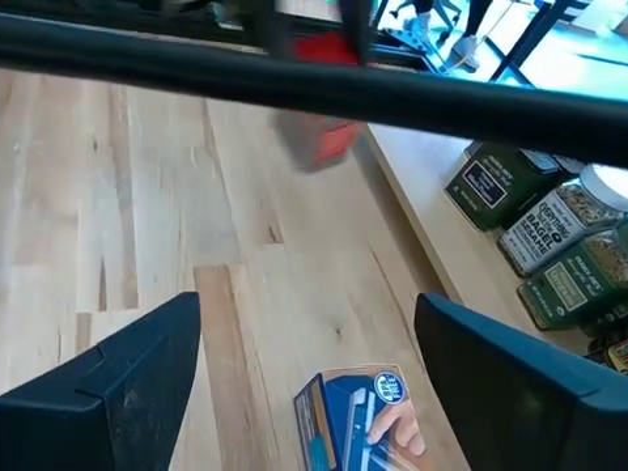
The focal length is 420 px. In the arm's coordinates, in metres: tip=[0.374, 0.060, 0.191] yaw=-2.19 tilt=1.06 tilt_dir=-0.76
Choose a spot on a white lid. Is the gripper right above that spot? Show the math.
White lid: at (612, 183)
Going straight down, the gripper lands at: (206, 468)
Offset right in the image ≈ 0.260 m
Offset up in the image ≈ 0.172 m
Image right, in the arm's axes = (cos(yaw), sin(yaw)) = (cos(-2.19), sin(-2.19)) = (-0.580, -0.814)
Image up, in the arm's axes = (-sin(yaw), cos(yaw)) = (0.814, -0.580)
Move = offset right * image right + offset up * image up = 0.260 * (-0.580, -0.814) + 0.172 * (0.814, -0.580) = (-0.011, -0.311) m
Goal = tip + move = (0.374, 0.060) + (-0.011, -0.311) = (0.363, -0.251) m
Distance to move = sqrt((-0.011)^2 + (-0.311)^2) = 0.311 m
Lined up (within 0.02 m)? 0.311 >= 0.02, so no
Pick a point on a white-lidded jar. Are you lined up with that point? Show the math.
White-lidded jar: at (590, 203)
Going straight down, the gripper lands at: (206, 468)
Offset right in the image ≈ 0.256 m
Offset up in the image ≈ 0.168 m
Image right, in the arm's axes = (cos(yaw), sin(yaw)) = (cos(-2.19), sin(-2.19)) = (-0.580, -0.814)
Image up, in the arm's axes = (-sin(yaw), cos(yaw)) = (0.814, -0.580)
Move = offset right * image right + offset up * image up = 0.256 * (-0.580, -0.814) + 0.168 * (0.814, -0.580) = (-0.012, -0.306) m
Goal = tip + move = (0.374, 0.060) + (-0.012, -0.306) = (0.362, -0.246) m
Distance to move = sqrt((-0.012)^2 + (-0.306)^2) = 0.306 m
Lined up (within 0.02 m)? 0.306 >= 0.02, so no
